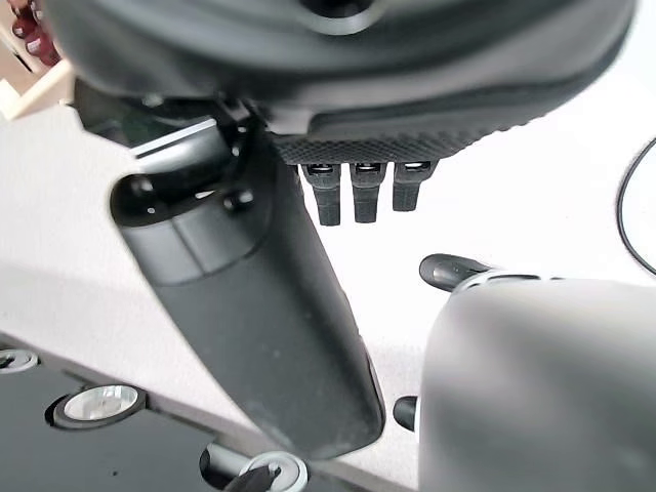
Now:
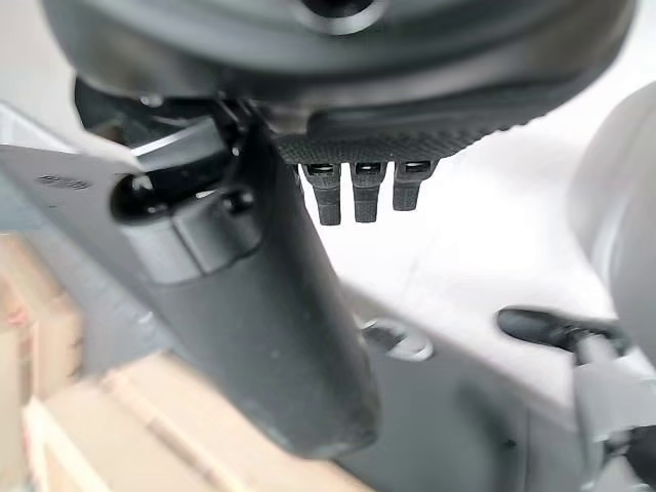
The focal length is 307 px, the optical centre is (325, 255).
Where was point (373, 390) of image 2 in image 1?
on the gripper
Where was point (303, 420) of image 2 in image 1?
moved
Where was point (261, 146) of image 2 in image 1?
on the gripper
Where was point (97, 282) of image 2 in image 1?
out of view
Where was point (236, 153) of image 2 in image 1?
on the gripper
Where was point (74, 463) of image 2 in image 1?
out of view
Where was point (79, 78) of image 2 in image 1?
on the gripper
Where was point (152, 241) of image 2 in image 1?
on the gripper
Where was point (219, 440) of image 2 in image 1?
out of view
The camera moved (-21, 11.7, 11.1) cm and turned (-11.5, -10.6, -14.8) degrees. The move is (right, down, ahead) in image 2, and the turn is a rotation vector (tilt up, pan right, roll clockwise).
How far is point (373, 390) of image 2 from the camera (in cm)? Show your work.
In image 1: it moves with the camera, so can't triangulate
Depth by eye: about 10.1 cm
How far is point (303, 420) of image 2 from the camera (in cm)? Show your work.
In image 1: it moved, so can't triangulate
Depth by eye: about 8.4 cm
